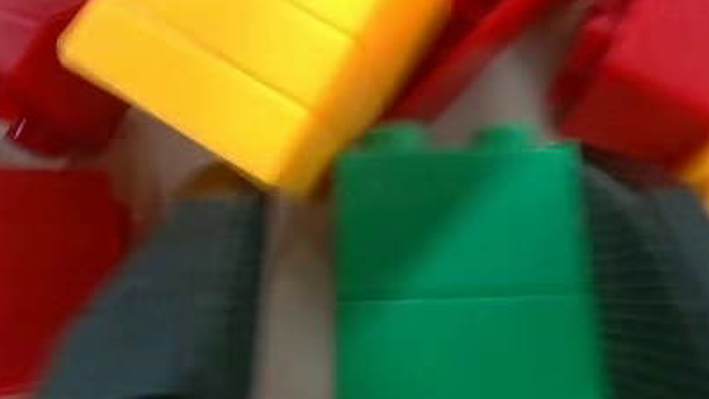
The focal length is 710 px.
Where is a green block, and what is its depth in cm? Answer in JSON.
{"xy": [465, 307], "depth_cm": 8.4}
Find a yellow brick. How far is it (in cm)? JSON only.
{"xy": [271, 11], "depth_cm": 8.2}
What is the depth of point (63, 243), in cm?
9.8
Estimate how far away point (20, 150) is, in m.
0.115
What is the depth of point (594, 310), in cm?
8.3
